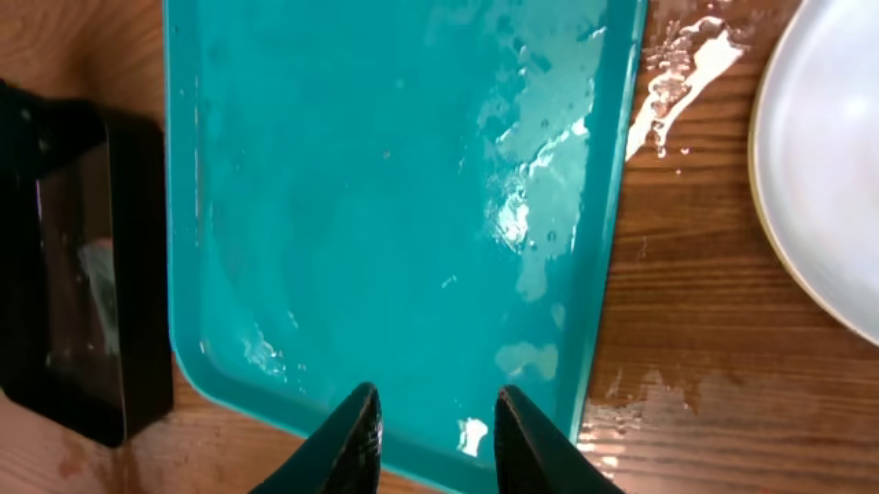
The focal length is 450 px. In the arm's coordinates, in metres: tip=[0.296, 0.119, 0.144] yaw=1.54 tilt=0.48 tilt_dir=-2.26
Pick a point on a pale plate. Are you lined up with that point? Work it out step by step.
Pale plate: pixel (831, 163)
Spot straight below the gripper: (547, 275)
Gap right in the picture ≈ 0.110 m
Gap up in the picture ≈ 0.056 m
Picture right, in the arm's axes = (cos(yaw), sin(yaw)) = (cos(1.54), sin(1.54)) = (0.031, 1.000)
Picture up, in the arm's axes = (-sin(yaw), cos(yaw)) = (-1.000, 0.031)
Move = gap right × picture right + gap up × picture up = 0.110 × (0.031, 1.000) + 0.056 × (-1.000, 0.031) = (-0.053, 0.112) m
Target = tip + move = (0.296, 0.119) + (-0.053, 0.112) = (0.243, 0.231) m
Length of the move = √((-0.053)² + 0.112²) = 0.124 m
Lined up (within 0.02 m)? 0.124 ≥ 0.02, so no
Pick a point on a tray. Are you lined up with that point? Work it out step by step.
Tray: pixel (398, 179)
Spot straight below the gripper: (547, 275)
Gap right in the picture ≈ -0.088 m
Gap up in the picture ≈ 0.049 m
Picture right, in the arm's axes = (cos(yaw), sin(yaw)) = (cos(1.54), sin(1.54)) = (0.031, 1.000)
Picture up, in the arm's axes = (-sin(yaw), cos(yaw)) = (-1.000, 0.031)
Move = gap right × picture right + gap up × picture up = -0.088 × (0.031, 1.000) + 0.049 × (-1.000, 0.031) = (-0.052, -0.086) m
Target = tip + move = (0.296, 0.119) + (-0.052, -0.086) = (0.244, 0.033) m
Length of the move = √((-0.052)² + (-0.086)²) = 0.100 m
Lined up (within 0.02 m)? 0.100 ≥ 0.02, so no
